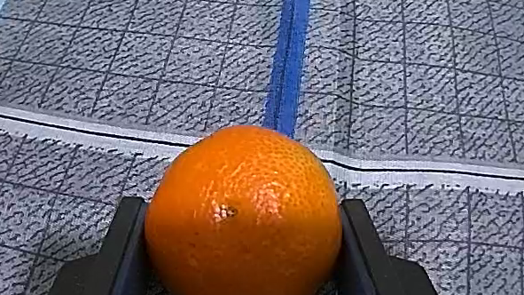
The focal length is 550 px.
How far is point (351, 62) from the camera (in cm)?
15.9
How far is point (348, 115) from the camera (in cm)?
14.7
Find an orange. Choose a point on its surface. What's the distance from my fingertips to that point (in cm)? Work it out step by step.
Where the fingertips would meet: pixel (244, 225), depth ≈ 12.9 cm
Orange: pixel (240, 219), depth ≈ 9.6 cm
Ahead = object depth − fingertip depth = 9.6 − 12.9 = -3.3 cm
Right of the fingertips ≈ -0.1 cm
Down from the fingertips ≈ -1.1 cm
Straight-line distance = √(ahead² + right² + down²) = √((-3.3)² + (-0.1)² + (-1.1)²) = 3.5 cm
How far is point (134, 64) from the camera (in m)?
0.159
